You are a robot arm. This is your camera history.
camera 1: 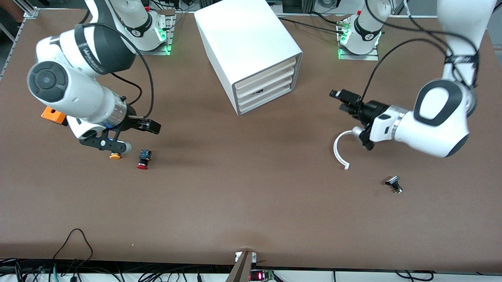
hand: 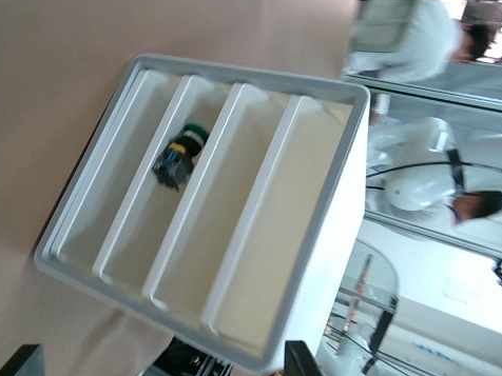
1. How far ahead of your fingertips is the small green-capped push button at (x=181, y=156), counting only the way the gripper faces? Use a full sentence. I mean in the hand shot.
The gripper's remaining advance to be level with the small green-capped push button at (x=181, y=156) is 0.308 m.
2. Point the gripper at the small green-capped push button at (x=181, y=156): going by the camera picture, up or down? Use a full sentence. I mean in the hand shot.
To aim directly at the small green-capped push button at (x=181, y=156), the end effector must shift, in its own camera frame, up.
